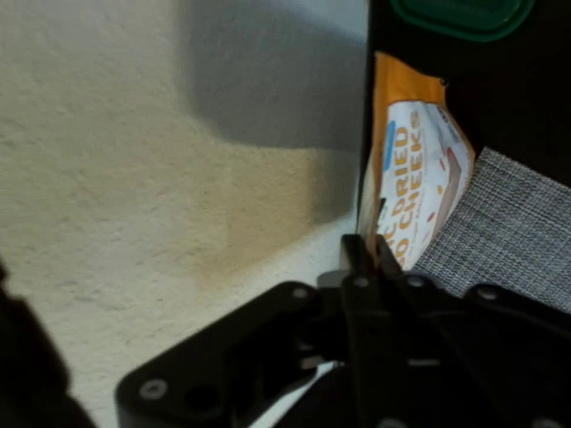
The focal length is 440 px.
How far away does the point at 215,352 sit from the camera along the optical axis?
9.5cm

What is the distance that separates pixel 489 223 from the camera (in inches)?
11.69

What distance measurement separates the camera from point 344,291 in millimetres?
124

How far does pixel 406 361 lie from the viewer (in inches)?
3.54

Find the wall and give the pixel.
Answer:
[106, 179]

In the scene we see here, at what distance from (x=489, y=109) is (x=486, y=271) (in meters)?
0.11

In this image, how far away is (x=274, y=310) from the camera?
0.366 ft

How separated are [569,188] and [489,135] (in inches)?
2.22

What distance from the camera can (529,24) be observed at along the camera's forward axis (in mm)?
259

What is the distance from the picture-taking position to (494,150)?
0.931 feet

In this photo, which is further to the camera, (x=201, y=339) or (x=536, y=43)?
(x=536, y=43)

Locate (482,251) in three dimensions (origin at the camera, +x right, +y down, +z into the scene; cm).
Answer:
(13.7, 2.6, 30.4)

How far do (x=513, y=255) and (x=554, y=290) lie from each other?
1.31 inches

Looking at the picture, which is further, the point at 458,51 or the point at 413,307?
the point at 458,51

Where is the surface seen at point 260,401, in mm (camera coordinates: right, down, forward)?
(-6, 46, 108)

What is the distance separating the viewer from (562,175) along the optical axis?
268 mm

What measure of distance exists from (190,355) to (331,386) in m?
0.03
